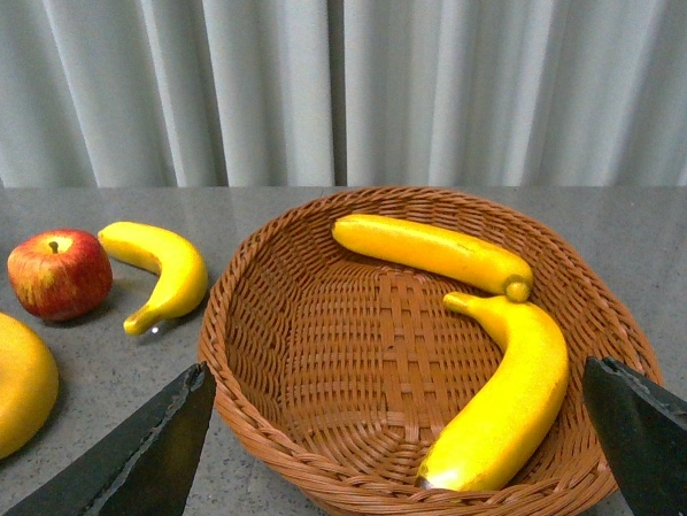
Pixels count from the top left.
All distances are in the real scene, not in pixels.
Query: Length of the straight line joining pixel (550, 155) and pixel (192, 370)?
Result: approximately 686 millimeters
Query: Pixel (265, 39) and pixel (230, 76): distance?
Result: approximately 68 millimeters
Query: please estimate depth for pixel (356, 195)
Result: approximately 445 millimeters
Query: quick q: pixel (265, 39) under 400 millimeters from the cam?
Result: no
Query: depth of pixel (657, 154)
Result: approximately 653 millimeters
